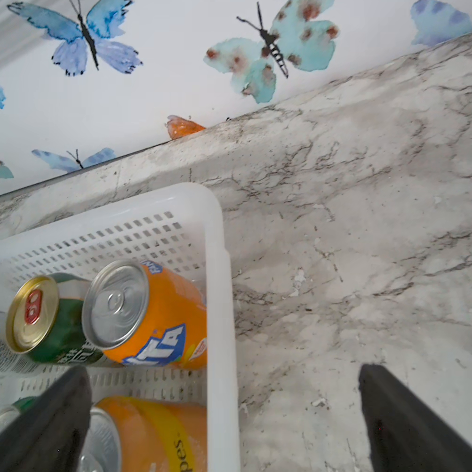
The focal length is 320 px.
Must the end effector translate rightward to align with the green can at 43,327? no
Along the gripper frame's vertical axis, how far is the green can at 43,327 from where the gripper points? 8.4 centimeters down
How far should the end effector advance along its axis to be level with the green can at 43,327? 10.2 centimeters
